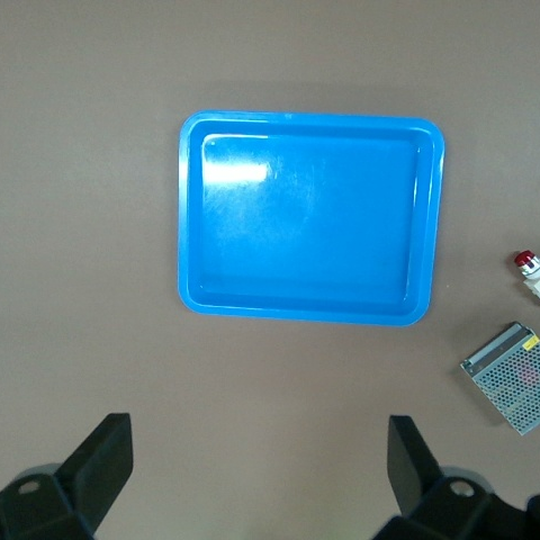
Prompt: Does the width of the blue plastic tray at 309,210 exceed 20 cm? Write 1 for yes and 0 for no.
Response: 1

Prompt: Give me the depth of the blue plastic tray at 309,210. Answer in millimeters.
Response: 586 mm from the camera.

